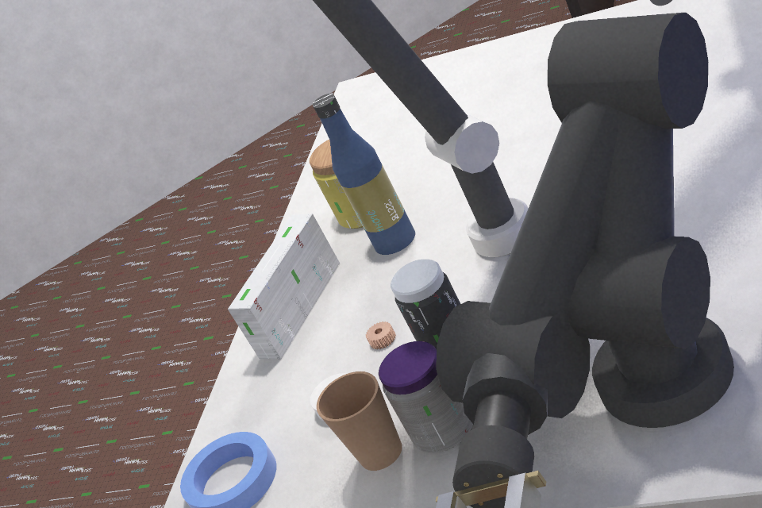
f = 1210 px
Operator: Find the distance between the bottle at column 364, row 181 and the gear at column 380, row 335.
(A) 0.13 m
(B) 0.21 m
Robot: B
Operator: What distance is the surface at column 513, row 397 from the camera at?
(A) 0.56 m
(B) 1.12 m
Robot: B
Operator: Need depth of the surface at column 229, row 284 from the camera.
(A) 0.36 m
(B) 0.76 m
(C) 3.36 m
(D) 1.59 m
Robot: C
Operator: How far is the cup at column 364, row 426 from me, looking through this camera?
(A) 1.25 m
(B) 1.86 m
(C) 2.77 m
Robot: A
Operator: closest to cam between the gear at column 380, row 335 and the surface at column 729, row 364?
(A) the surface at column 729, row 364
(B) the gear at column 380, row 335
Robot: A
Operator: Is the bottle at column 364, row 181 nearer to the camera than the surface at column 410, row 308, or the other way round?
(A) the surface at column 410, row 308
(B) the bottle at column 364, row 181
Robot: A
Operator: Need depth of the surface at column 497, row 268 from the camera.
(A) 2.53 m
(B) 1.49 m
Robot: B
